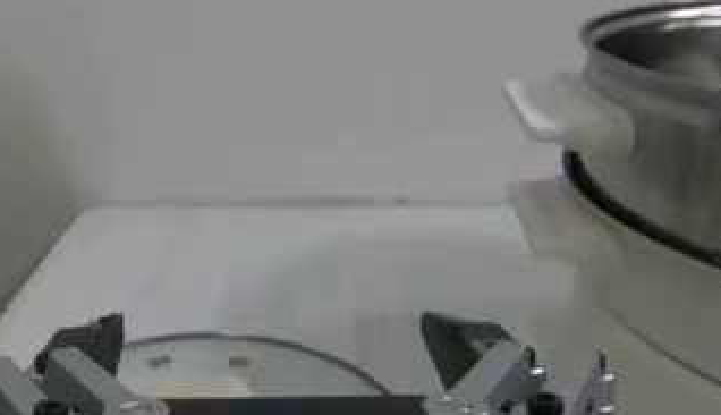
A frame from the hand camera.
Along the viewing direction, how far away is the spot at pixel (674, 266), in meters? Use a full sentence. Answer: The spot at pixel (674, 266) has a depth from the camera of 0.341 m.
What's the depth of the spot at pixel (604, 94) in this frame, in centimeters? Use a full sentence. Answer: In this image, the depth of the spot at pixel (604, 94) is roughly 36.4 cm.
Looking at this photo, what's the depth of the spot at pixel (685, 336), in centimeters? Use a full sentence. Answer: The range from the camera to the spot at pixel (685, 336) is 35.1 cm.
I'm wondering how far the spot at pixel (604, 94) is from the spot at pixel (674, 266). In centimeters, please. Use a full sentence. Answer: The distance of the spot at pixel (674, 266) from the spot at pixel (604, 94) is about 8.3 cm.
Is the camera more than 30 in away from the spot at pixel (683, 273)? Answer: No
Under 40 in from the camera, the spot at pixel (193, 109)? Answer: Yes
